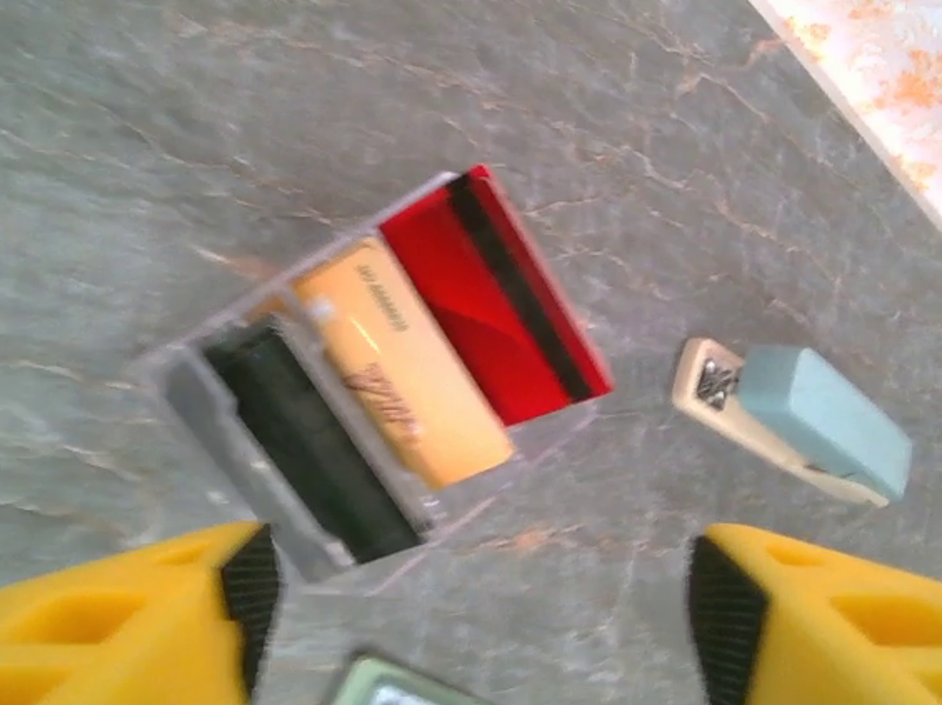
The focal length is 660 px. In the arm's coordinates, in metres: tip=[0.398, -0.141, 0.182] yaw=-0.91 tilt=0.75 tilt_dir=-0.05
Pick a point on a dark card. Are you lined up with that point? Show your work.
Dark card: pixel (300, 435)
Going straight down, the gripper lands at: (271, 455)
Offset right in the image ≈ 0.009 m
Offset up in the image ≈ 0.007 m
Image right, in the arm's axes = (cos(yaw), sin(yaw)) = (cos(-0.91), sin(-0.91)) = (0.614, -0.790)
Image up, in the arm's axes = (-sin(yaw), cos(yaw)) = (0.790, 0.614)
Move = offset right * image right + offset up * image up = 0.009 * (0.614, -0.790) + 0.007 * (0.790, 0.614) = (0.011, -0.003) m
Target = tip + move = (0.398, -0.141) + (0.011, -0.003) = (0.409, -0.144) m
Length of the move = sqrt(0.011^2 + (-0.003)^2) = 0.011 m
Lined up (within 0.02 m)? 0.011 < 0.02, so yes
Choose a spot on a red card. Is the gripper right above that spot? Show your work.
Red card: pixel (492, 294)
Going straight down, the gripper lands at: (271, 455)
Offset right in the image ≈ 0.068 m
Offset up in the image ≈ 0.053 m
Image right, in the arm's axes = (cos(yaw), sin(yaw)) = (cos(-0.91), sin(-0.91)) = (0.614, -0.790)
Image up, in the arm's axes = (-sin(yaw), cos(yaw)) = (0.790, 0.614)
Move = offset right * image right + offset up * image up = 0.068 * (0.614, -0.790) + 0.053 * (0.790, 0.614) = (0.084, -0.021) m
Target = tip + move = (0.398, -0.141) + (0.084, -0.021) = (0.482, -0.162) m
Length of the move = sqrt(0.084^2 + (-0.021)^2) = 0.087 m
Lined up (within 0.02 m)? 0.087 >= 0.02, so no
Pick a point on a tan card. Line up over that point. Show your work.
Tan card: pixel (397, 360)
Going straight down, the gripper lands at: (271, 455)
Offset right in the image ≈ 0.038 m
Offset up in the image ≈ 0.030 m
Image right, in the arm's axes = (cos(yaw), sin(yaw)) = (cos(-0.91), sin(-0.91)) = (0.614, -0.790)
Image up, in the arm's axes = (-sin(yaw), cos(yaw)) = (0.790, 0.614)
Move = offset right * image right + offset up * image up = 0.038 * (0.614, -0.790) + 0.030 * (0.790, 0.614) = (0.047, -0.012) m
Target = tip + move = (0.398, -0.141) + (0.047, -0.012) = (0.445, -0.153) m
Length of the move = sqrt(0.047^2 + (-0.012)^2) = 0.049 m
Lined up before moving (within 0.02 m)? 0.049 >= 0.02, so no
